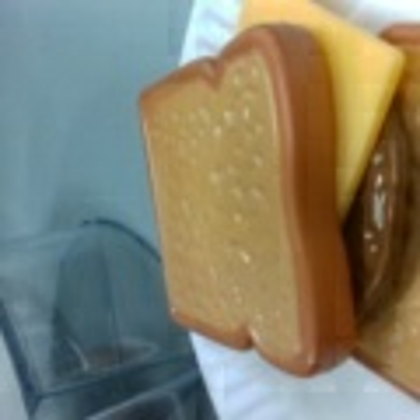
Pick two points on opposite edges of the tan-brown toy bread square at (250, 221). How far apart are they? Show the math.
Actual size ≈ 7.7 cm
Opposite edges: (229, 48), (268, 357)
Size in the image = √((268 − 229)² + (357 − 48)²) = 311 px
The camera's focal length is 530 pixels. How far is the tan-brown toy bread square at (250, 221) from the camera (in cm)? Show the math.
Distance from the camera = focal length × actual size / size in the image = 530 × 7.7 / 311 = 13.1 cm
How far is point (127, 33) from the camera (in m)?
0.253
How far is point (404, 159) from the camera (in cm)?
11.4
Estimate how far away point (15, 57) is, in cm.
37.8
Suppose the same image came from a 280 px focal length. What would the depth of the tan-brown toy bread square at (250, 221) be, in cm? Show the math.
Distance from the camera = focal length × actual size / size in the image = 280 × 7.7 / 311 = 6.9 cm
